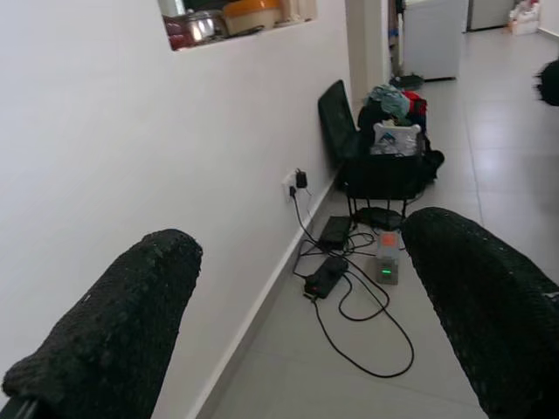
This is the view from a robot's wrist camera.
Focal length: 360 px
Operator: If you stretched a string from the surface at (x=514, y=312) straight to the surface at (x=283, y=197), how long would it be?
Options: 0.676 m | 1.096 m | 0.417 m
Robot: 1.096 m
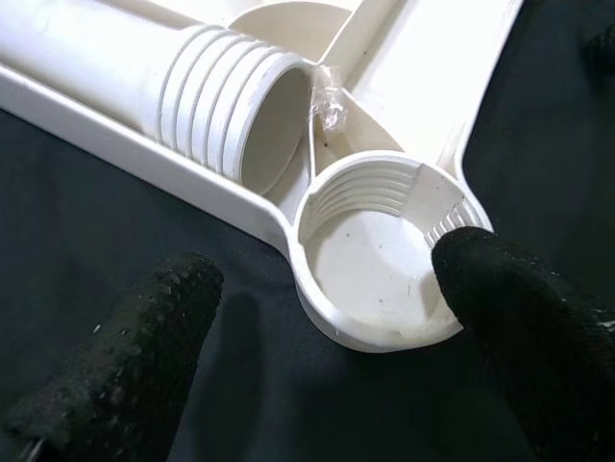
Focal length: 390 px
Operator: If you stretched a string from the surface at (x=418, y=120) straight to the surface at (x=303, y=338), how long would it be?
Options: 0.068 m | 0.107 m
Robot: 0.107 m
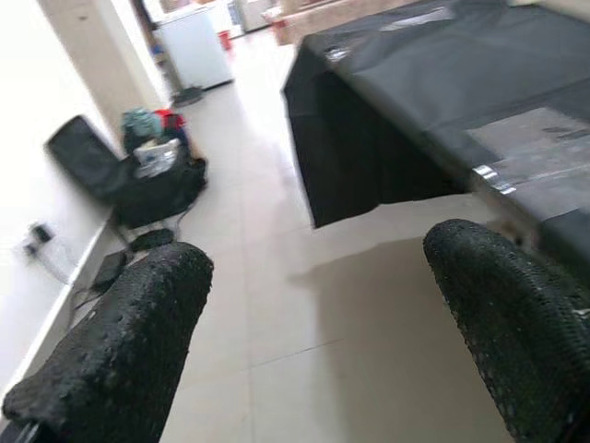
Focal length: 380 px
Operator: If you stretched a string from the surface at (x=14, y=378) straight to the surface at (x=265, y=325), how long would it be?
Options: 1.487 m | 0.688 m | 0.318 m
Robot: 0.688 m
